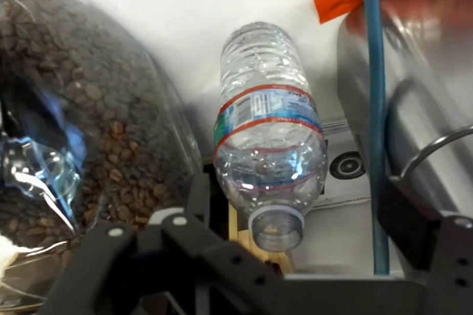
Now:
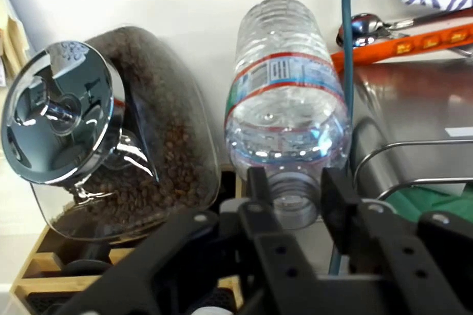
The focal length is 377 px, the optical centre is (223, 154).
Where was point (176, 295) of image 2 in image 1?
on the gripper
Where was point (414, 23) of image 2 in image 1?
out of view
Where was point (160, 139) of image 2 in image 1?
[98, 153]
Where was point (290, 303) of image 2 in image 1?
on the gripper
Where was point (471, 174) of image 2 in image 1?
out of view
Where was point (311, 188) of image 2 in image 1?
moved
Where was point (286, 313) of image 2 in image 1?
on the gripper
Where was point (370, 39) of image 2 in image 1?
out of view
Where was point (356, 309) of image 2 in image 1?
on the gripper
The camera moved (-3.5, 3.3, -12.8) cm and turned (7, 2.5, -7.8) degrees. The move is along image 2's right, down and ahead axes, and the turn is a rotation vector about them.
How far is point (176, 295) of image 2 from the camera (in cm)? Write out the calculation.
In image 1: it moves with the camera, so can't triangulate
Depth by eye: about 11.1 cm
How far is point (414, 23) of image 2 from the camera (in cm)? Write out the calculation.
In image 1: out of view, so can't triangulate
Depth by eye: about 40.7 cm
